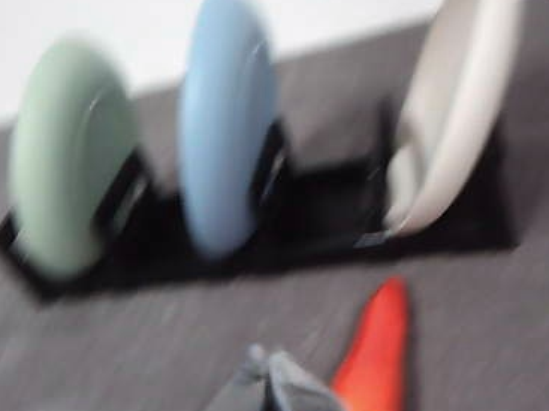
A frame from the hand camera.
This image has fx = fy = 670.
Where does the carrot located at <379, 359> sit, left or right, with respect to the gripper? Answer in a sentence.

Relative to my fingers, the carrot located at <379, 359> is on my right.

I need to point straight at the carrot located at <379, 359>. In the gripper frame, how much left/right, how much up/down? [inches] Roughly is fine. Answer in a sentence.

Move the gripper 2 in to the right and 5 in down.

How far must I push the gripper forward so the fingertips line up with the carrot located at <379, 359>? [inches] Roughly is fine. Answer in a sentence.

Along where the gripper points, the separation between its tips and the carrot located at <379, 359> is 8 in.

